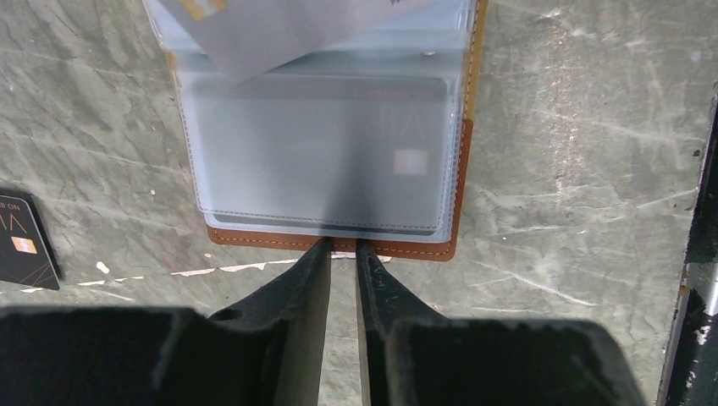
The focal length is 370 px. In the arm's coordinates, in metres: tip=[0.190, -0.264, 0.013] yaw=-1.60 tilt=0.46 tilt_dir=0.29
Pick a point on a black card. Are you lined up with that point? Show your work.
Black card: pixel (28, 268)
Going straight down, the gripper lands at: (343, 248)
Error right in the image ≈ -0.162 m
Error up in the image ≈ -0.029 m
Image right, in the arm's axes = (cos(yaw), sin(yaw)) = (cos(-1.60), sin(-1.60)) = (-0.029, -1.000)
Image up, in the arm's axes = (-sin(yaw), cos(yaw)) = (1.000, -0.029)
Move = error right * image right + error up * image up = -0.162 * (-0.029, -1.000) + (-0.029) * (1.000, -0.029) = (-0.024, 0.163) m
Goal = tip + move = (0.190, -0.264) + (-0.024, 0.163) = (0.166, -0.101) m
Length of the move = sqrt((-0.024)^2 + 0.163^2) = 0.165 m
Lined up (within 0.02 m)? 0.165 >= 0.02, so no
